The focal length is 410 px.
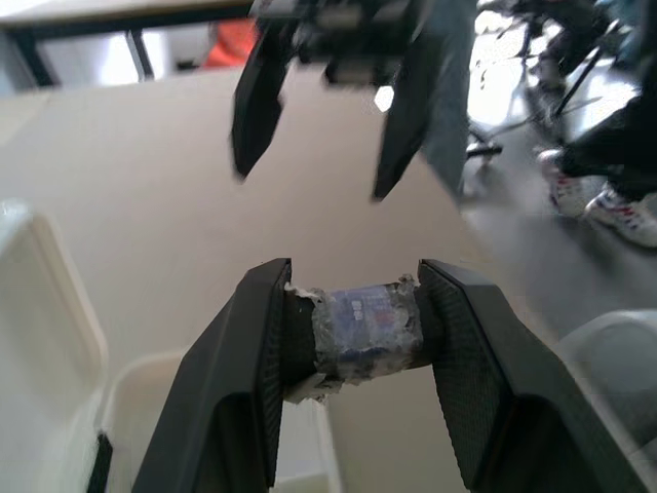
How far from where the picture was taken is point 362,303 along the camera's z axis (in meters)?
0.09

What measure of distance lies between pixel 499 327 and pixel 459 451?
0.03 meters

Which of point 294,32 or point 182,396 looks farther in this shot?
point 294,32

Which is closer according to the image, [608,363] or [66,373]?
[66,373]

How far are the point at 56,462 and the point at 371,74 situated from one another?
0.700 ft

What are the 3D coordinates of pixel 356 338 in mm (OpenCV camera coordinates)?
(6, 18, 82)

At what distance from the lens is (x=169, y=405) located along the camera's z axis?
0.06 metres

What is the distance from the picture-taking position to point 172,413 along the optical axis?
0.201 ft

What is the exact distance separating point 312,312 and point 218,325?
21mm

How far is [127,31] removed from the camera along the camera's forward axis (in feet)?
3.24

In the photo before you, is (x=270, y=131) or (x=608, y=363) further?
(x=608, y=363)

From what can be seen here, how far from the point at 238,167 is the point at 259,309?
128 millimetres

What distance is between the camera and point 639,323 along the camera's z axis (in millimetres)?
316

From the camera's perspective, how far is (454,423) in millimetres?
78

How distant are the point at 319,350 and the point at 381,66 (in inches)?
5.91

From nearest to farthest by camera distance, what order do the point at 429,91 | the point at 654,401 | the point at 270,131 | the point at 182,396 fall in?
the point at 182,396
the point at 429,91
the point at 270,131
the point at 654,401

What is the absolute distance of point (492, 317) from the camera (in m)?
0.07

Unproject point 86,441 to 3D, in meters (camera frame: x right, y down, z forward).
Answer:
(-0.100, 0.080, 0.166)

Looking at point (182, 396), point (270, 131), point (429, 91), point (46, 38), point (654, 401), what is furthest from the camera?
point (46, 38)

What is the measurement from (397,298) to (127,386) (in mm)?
152

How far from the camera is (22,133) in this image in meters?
0.46

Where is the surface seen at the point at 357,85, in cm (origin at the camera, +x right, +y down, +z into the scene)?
(1.5, -8.1, 20.2)

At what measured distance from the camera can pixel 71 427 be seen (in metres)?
0.17
